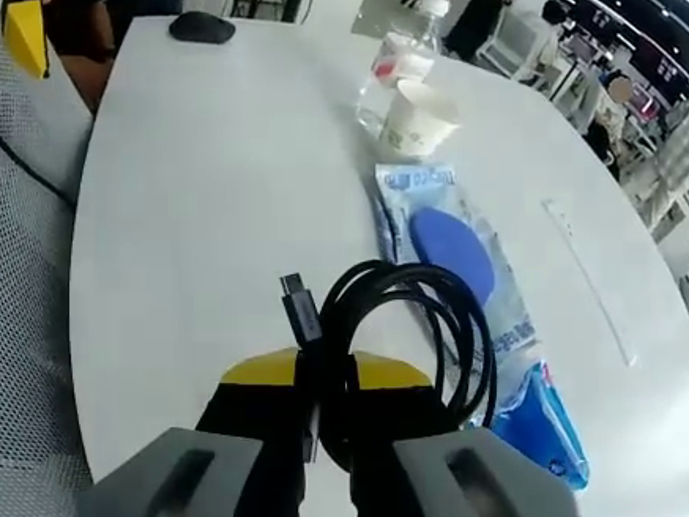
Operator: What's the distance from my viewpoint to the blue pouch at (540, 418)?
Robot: 20.4 centimeters.
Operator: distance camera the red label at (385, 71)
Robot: 30.9 centimeters.
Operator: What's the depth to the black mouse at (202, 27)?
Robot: 34.8 centimeters.
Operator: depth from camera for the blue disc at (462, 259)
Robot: 29.3 centimeters.
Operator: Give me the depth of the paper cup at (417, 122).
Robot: 29.0 centimeters.
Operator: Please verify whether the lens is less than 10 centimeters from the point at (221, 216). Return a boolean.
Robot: False
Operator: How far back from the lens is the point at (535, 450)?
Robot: 20.4 centimeters.
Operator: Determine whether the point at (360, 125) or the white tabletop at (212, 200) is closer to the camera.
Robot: The white tabletop at (212, 200).
